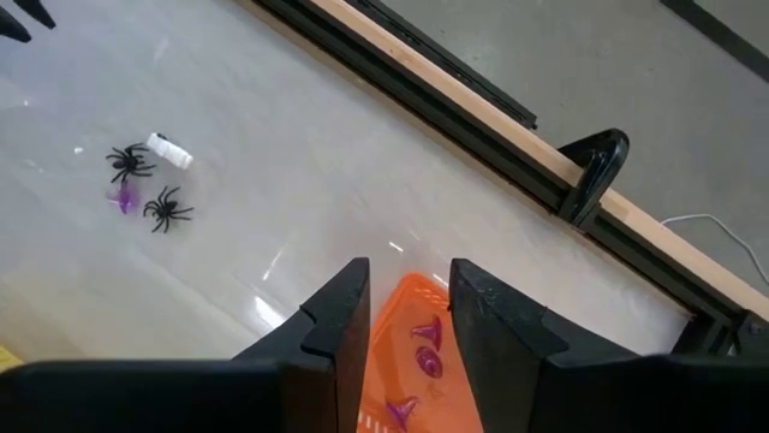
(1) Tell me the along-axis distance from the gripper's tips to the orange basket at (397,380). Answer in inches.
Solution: Still 4.8 in.
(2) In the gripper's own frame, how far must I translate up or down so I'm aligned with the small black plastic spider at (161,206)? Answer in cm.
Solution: Move the gripper 3.7 cm down.
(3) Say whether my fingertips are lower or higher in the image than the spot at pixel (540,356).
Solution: The fingertips are higher in the image.
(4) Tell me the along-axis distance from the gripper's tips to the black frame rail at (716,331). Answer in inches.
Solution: Still 5.5 in.
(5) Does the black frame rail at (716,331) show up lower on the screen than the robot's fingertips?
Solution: Yes.
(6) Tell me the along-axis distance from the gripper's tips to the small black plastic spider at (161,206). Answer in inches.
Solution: Still 6.6 in.
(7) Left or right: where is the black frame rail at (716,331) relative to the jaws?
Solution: Confirmed: right.
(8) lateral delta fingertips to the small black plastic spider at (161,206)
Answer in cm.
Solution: It's 16.9 cm left.
